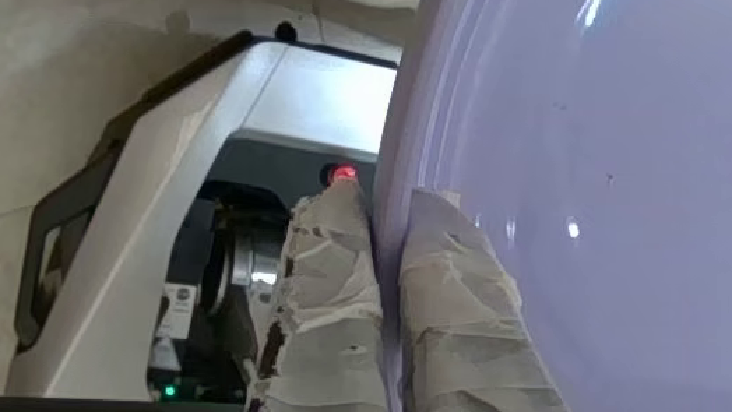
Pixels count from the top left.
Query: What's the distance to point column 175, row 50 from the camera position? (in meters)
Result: Depth: 1.073 m.
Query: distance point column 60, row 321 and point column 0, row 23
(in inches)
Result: My estimate is 14.0 in.
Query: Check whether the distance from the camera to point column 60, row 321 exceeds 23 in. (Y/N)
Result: Y
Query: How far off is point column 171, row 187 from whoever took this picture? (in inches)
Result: I'd estimate 33.6 in.
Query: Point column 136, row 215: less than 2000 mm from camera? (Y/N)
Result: Y
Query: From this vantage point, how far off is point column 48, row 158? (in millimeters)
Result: Estimated at 1043 mm.
